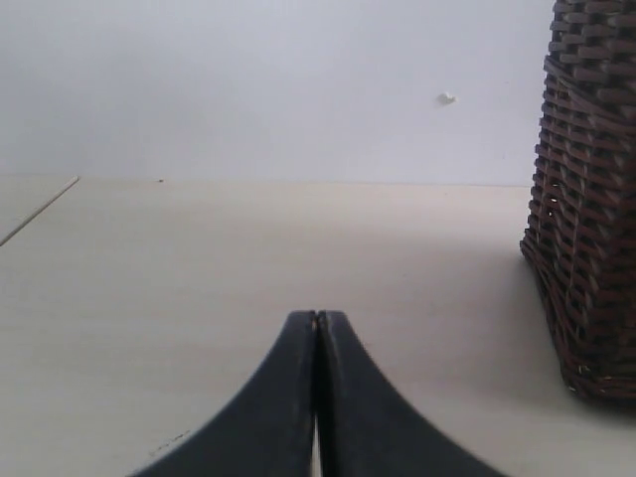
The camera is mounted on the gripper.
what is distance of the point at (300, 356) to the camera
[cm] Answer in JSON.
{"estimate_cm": 9.2}

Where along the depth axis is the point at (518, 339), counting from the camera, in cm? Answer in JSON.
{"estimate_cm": 40.6}

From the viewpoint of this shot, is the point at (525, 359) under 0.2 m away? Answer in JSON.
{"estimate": false}

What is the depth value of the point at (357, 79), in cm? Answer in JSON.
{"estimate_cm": 63.2}

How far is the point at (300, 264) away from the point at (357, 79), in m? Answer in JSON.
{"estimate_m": 0.268}

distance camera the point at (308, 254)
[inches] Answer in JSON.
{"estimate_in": 20.8}

